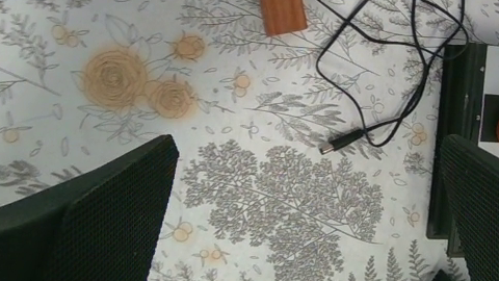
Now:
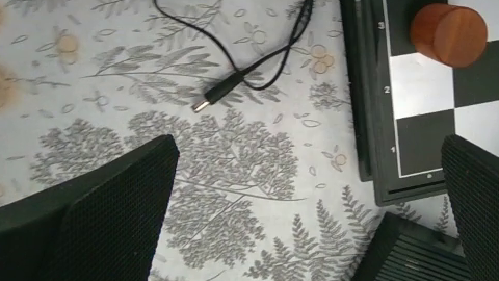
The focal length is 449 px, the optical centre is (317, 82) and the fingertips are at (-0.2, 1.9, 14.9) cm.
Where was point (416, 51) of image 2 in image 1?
[498, 141]
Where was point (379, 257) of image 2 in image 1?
out of view
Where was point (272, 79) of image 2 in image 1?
[385, 141]
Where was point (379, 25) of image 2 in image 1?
[477, 117]
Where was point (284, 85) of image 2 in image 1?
[388, 148]
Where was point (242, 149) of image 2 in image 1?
[345, 191]
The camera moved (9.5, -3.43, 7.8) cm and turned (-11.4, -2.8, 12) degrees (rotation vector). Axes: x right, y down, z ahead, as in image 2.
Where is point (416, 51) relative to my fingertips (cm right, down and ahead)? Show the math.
In image 1: (498, 141)
Lens distortion: small
Without the rotation = (498, 141) rotated by (11.4, 2.8, -12) degrees = (524, 10)
Disparity in x = 524 - 416 = 108 px
Pixels from centre = 524 - 317 = 207 px
Depth = (focal length * move right - pixels from centre * move ahead) / disparity = (449 * 9.5 - 207 * 7.8) / 108 = (4265.5 - 1614.6) / 108 = 2650.9 / 108 = 24.5 cm
Right of the camera = (x - centre x) * depth / focal length = (416 - 317) * 24.5 / 449 = 5.4 cm
Down from the camera = (y - centre y) * depth / focal length = (51 - 82) * 24.5 / 449 = -1.7 cm
Offset = (right, down, depth) - fingertips = (5.4, -1.7, 24.5) - (-0.2, 1.9, 14.9) = (5.6, -3.6, 9.6) cm
Between the fingers? no
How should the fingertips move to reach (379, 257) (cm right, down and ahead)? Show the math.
In image 1: out of view, so can't triangulate
Depth by eye ~ 28.7 cm
Right of the camera = (x - centre x) * depth / focal length = (379 - 317) * 28.7 / 449 = 4.0 cm
Down from the camera = (y - centre y) * depth / focal length = (257 - 82) * 28.7 / 449 = 11.2 cm
Offset = (right, down, depth) - fingertips = (4.0, 11.2, 28.7) - (-0.2, 1.9, 14.9) = (4.2, 9.3, 13.8) cm
Between the fingers? no
